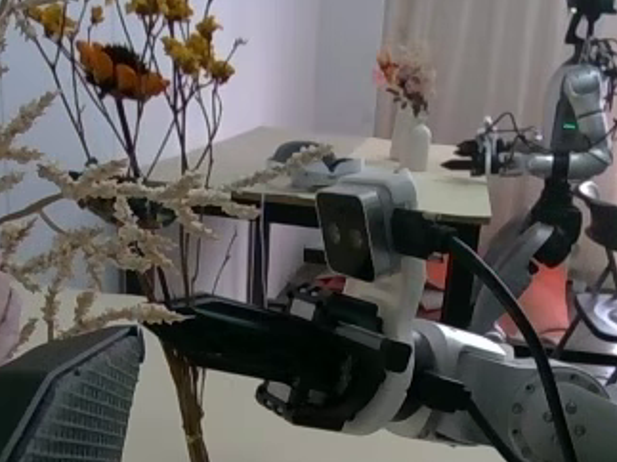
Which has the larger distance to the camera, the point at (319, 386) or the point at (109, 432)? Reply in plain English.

Measured from the camera, the farther of the point at (319, 386) and the point at (109, 432) is the point at (319, 386).

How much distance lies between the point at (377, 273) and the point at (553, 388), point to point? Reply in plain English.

As the crow flies, the point at (377, 273) to the point at (553, 388) is 0.102 metres.

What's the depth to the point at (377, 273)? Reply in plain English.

The picture puts the point at (377, 273) at a depth of 0.343 metres.

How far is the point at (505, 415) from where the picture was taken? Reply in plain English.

The z-distance from the camera to the point at (505, 415) is 0.380 metres.

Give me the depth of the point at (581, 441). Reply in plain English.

The estimated depth of the point at (581, 441) from the camera is 0.374 metres.

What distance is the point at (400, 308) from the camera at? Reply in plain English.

In this image, the depth of the point at (400, 308) is roughly 0.349 metres.

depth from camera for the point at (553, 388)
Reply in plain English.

The range from the camera to the point at (553, 388) is 0.350 metres.

